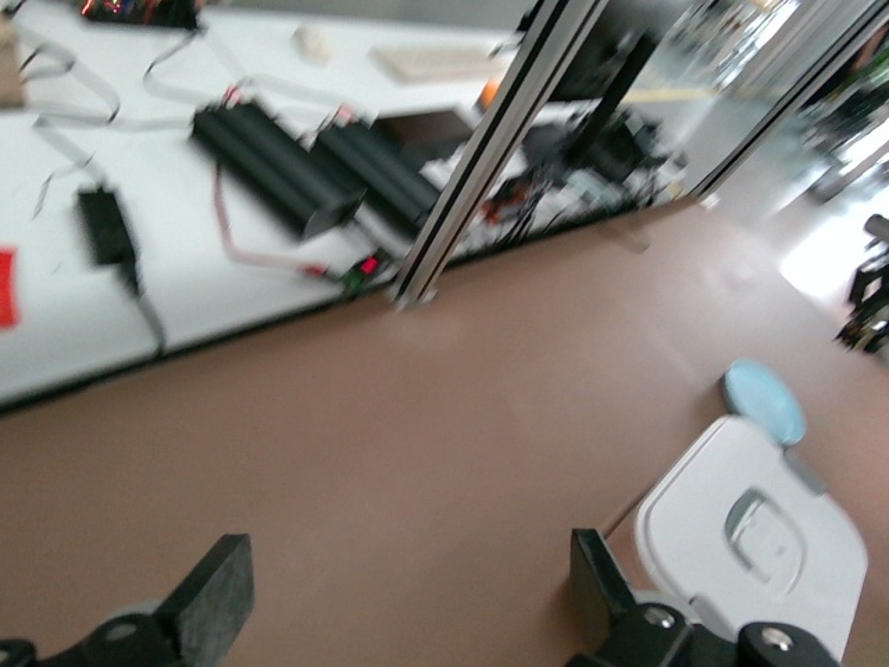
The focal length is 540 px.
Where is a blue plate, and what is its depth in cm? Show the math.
Pixel: (757, 395)
Edges: (725, 373), (804, 425)
Span in the image = √((804 − 725)² + (425 − 373)²) = 95 px
Real span ≈ 18.1 cm
Depth = focal length × real span ÷ span in the image = 540 × 18.1 ÷ 95 = 102.9 cm
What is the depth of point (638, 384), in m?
0.93
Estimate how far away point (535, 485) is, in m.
0.71
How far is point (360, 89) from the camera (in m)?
1.11
